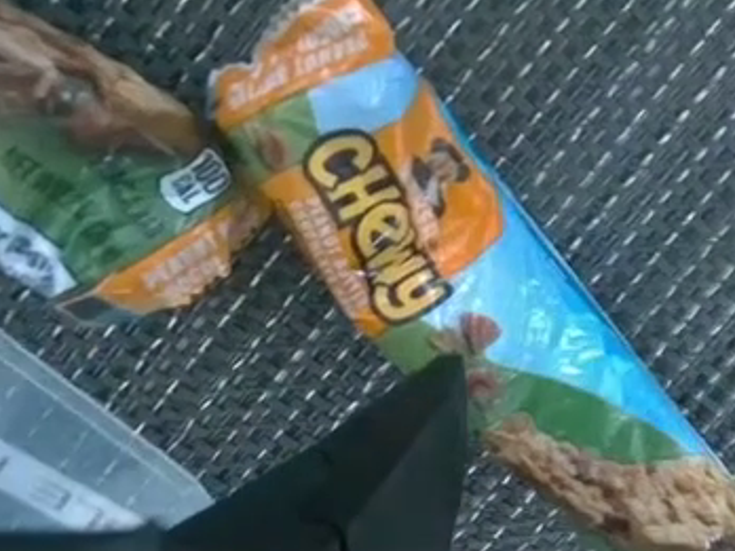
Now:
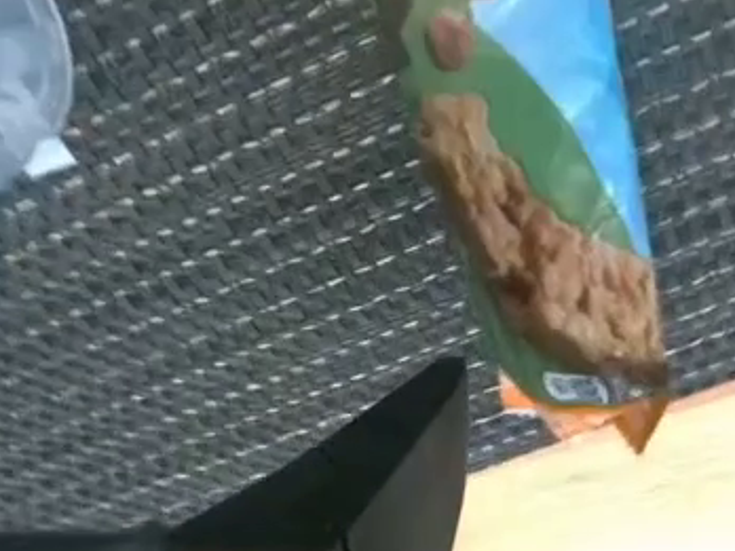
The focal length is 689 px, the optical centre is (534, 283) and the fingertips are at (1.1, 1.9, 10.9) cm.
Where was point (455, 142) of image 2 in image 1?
[519, 450]
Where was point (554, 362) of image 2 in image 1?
out of view
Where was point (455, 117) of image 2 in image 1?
[510, 434]
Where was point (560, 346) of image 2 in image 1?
out of view
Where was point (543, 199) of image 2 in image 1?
[602, 457]
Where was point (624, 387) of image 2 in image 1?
out of view
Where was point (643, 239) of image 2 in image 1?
[688, 435]
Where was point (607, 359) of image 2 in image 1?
[712, 546]
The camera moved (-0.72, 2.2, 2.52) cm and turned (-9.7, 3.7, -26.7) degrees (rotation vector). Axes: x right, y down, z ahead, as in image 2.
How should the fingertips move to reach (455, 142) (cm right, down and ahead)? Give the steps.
Match in image 1: (519, 450)
Lens distortion: small
Without the rotation = (519, 450) rotated by (9.7, -3.7, 26.7) degrees = (431, 301)
Parallax in y = 301 − 142 = 159 px
Pixels from centre = 301 − 283 = 18 px
Depth = (focal length × move down − pixels from centre × move ahead) / parallax = (689 × 2.2 − 18 × 2.52) / 159 = (1515.8 − 45.36) / 159 = 1470.44 / 159 = 9.2 cm
Right of the camera = (x − centre x) × depth / focal length = (455 − 534) × 9.2 / 689 = -1.1 cm
Down from the camera = (y − centre y) × depth / focal length = (142 − 283) × 9.2 / 689 = -1.9 cm
From the fingertips = (right, down, depth) − fingertips = (-1.1, -1.9, 9.2) − (1.1, 1.9, 10.9) = (-2.2, -3.8, -1.7) cm
Between the fingers? no
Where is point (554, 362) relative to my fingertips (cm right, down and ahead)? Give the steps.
Match in image 1: out of view, so can't triangulate
Depth by eye ≈ 10.7 cm
Right of the camera = (x − centre x) × depth / focal length = (554 − 534) × 10.7 / 689 = 0.3 cm
Down from the camera = (y − centre y) × depth / focal length = (362 − 283) × 10.7 / 689 = 1.2 cm
From the fingertips = (right, down, depth) − fingertips = (0.3, 1.2, 10.7) − (1.1, 1.9, 10.9) = (-0.8, -0.7, -0.2) cm
Between the fingers? yes
